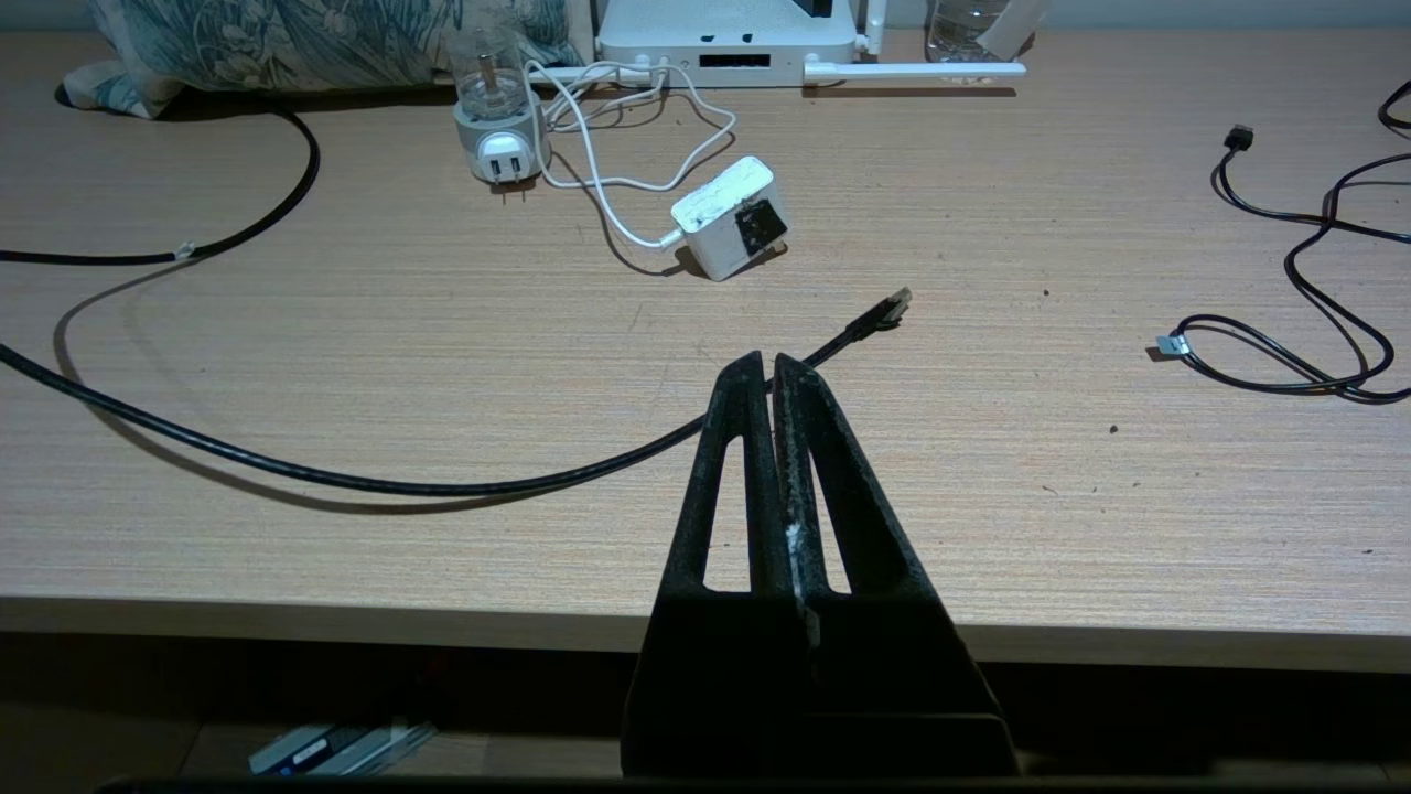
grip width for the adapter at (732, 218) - 2.3 in.
